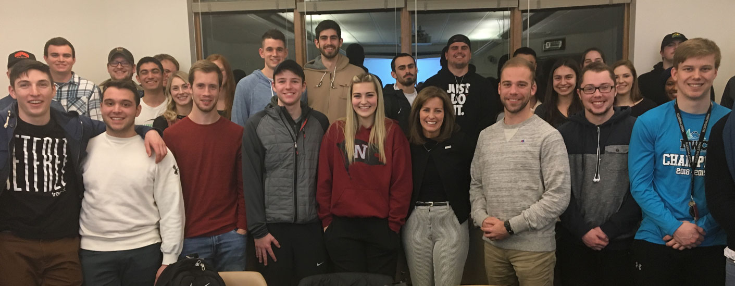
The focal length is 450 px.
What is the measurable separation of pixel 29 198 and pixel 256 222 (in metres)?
1.10

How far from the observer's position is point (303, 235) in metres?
2.55

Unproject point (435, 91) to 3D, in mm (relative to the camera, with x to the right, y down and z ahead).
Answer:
(399, -301, 2637)

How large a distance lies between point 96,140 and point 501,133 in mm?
2152

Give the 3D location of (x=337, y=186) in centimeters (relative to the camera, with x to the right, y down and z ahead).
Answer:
(-17, 24, 251)

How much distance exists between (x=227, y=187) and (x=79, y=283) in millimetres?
854

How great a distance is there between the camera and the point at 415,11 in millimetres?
4910

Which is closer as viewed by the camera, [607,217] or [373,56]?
[607,217]

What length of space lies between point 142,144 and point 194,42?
116 inches

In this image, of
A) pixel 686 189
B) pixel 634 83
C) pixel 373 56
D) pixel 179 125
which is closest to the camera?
pixel 686 189

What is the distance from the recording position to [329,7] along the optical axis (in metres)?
4.96

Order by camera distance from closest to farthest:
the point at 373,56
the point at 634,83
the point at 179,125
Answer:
1. the point at 179,125
2. the point at 634,83
3. the point at 373,56

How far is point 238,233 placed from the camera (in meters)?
2.55

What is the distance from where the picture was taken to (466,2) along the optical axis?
4.89 metres

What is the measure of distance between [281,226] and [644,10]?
4.45 m

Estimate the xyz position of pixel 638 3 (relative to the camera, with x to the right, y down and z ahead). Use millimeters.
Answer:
(2863, -1467, 4758)

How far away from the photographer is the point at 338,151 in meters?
2.54

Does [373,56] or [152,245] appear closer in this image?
[152,245]

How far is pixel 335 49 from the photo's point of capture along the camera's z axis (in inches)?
138

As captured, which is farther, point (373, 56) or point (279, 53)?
point (373, 56)

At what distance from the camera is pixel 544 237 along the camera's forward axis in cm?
232

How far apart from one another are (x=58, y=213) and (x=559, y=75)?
308cm

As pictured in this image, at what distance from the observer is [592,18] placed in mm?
4855
